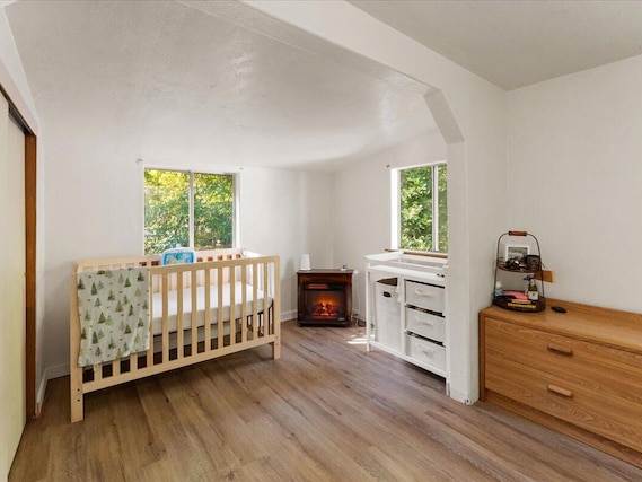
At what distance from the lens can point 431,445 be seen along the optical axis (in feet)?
6.10

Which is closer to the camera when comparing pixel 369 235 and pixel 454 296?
pixel 454 296

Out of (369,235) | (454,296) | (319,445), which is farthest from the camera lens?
(369,235)

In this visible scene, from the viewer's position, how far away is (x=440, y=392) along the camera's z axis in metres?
2.43

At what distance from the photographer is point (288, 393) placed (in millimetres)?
2454

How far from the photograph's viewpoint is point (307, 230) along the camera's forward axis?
14.9ft

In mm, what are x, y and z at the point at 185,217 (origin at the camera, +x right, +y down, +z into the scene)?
(-1515, -265, 3729)

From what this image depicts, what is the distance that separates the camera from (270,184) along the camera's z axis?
4.23 m

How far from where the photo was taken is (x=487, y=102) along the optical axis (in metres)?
2.38

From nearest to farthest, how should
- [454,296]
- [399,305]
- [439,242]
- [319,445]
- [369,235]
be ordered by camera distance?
[319,445]
[454,296]
[399,305]
[439,242]
[369,235]

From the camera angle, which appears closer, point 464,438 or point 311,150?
point 464,438

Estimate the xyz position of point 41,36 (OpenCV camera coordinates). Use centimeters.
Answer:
(-121, -89, 145)

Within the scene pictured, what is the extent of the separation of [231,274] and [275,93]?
1491 mm

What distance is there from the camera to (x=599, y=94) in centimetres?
209

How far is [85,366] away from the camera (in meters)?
2.17

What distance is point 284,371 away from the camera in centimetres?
281

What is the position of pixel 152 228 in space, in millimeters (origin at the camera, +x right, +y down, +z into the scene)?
(-1762, -130, 3496)

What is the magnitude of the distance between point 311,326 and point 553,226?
8.76ft

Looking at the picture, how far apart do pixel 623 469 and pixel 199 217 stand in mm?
3908

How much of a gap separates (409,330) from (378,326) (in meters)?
0.37

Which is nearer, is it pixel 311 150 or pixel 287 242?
pixel 311 150

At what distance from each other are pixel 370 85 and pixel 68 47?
64.2 inches

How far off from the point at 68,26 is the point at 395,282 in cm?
274
